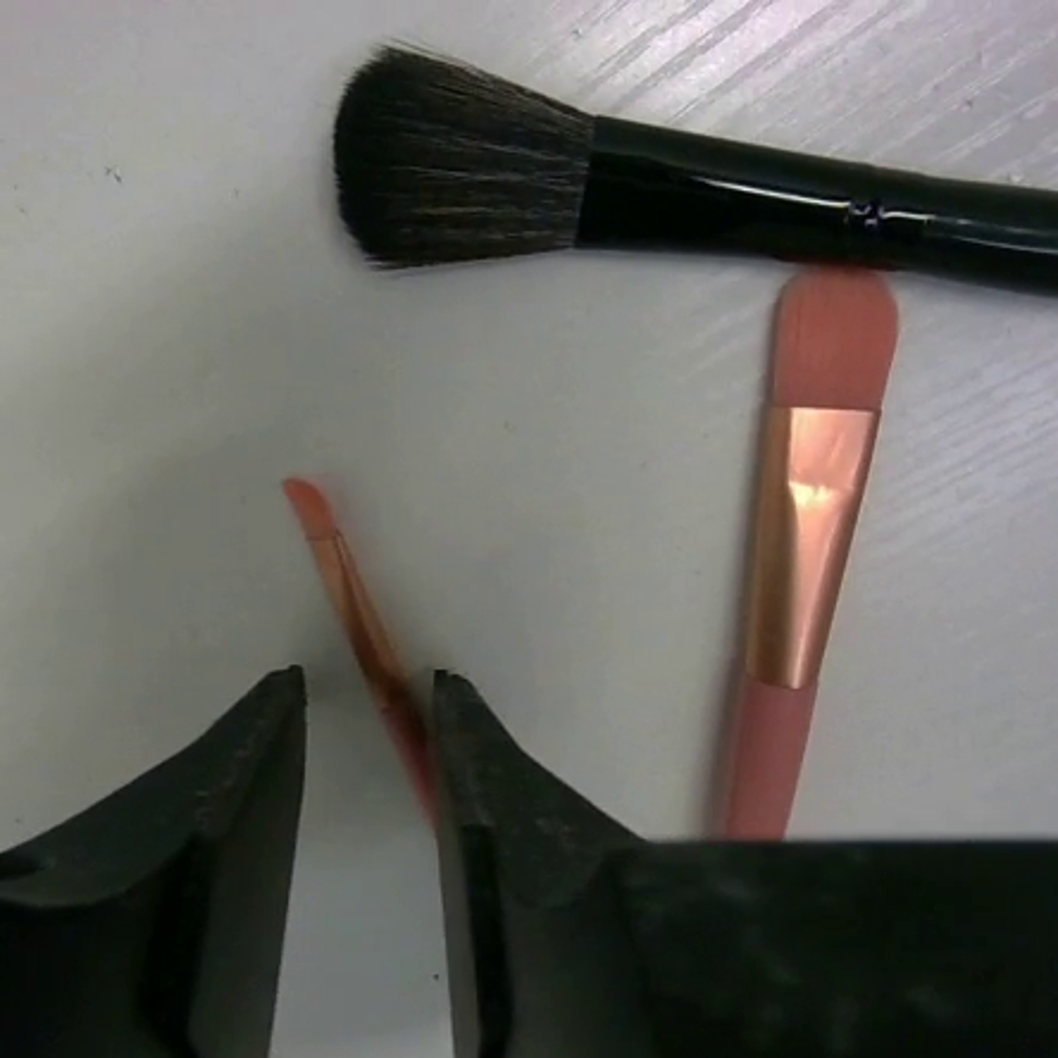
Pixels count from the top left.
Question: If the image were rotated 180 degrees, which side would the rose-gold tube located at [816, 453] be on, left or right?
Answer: left

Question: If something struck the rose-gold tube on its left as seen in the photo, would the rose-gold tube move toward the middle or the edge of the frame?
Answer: the edge

